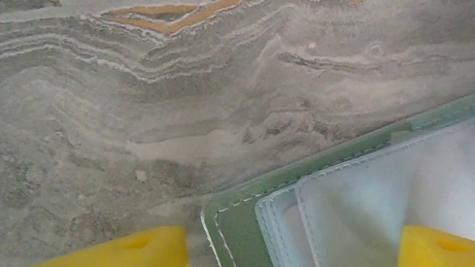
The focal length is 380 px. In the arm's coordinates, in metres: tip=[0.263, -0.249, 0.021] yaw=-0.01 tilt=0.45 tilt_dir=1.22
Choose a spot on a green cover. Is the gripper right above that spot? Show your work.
Green cover: pixel (228, 216)
Going straight down, the gripper lands at: (288, 239)
Offset right in the picture ≈ -0.015 m
Offset up in the picture ≈ 0.006 m
Picture right, in the arm's axes = (cos(yaw), sin(yaw)) = (cos(-0.01), sin(-0.01)) = (1.000, -0.010)
Picture up, in the arm's axes = (-sin(yaw), cos(yaw)) = (0.010, 1.000)
Move = offset right × picture right + offset up × picture up = -0.015 × (1.000, -0.010) + 0.006 × (0.010, 1.000) = (-0.015, 0.006) m
Goal = tip + move = (0.263, -0.249) + (-0.015, 0.006) = (0.248, -0.243) m
Length of the move = √((-0.015)² + 0.006²) = 0.016 m
Lined up (within 0.02 m)? 0.016 < 0.02, so yes
